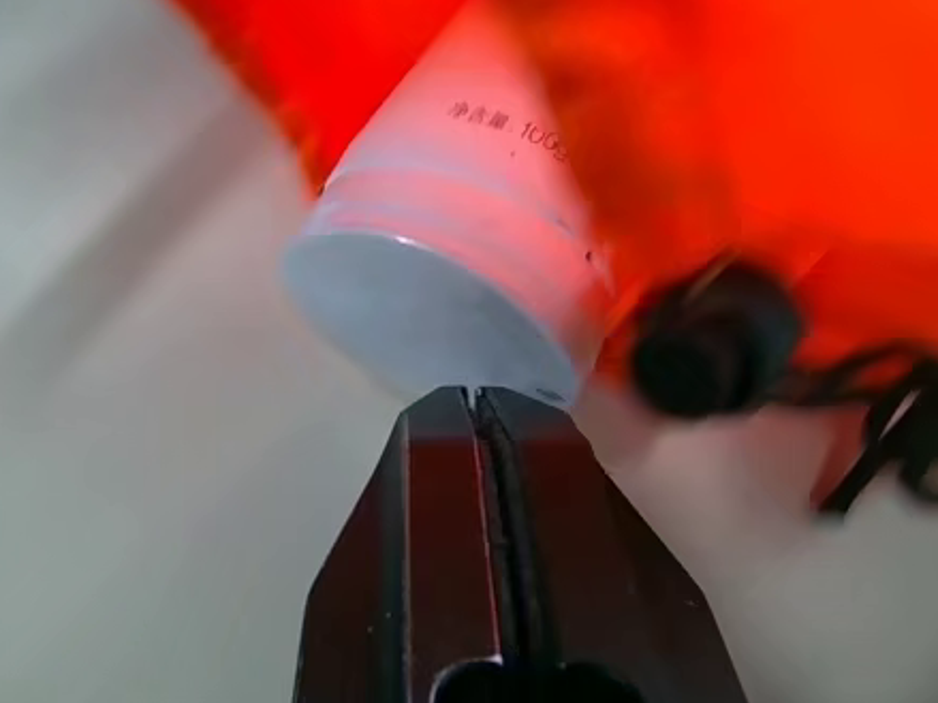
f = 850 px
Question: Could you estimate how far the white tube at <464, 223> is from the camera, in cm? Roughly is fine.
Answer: 10 cm

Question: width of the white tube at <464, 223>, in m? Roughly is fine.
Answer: 0.04 m

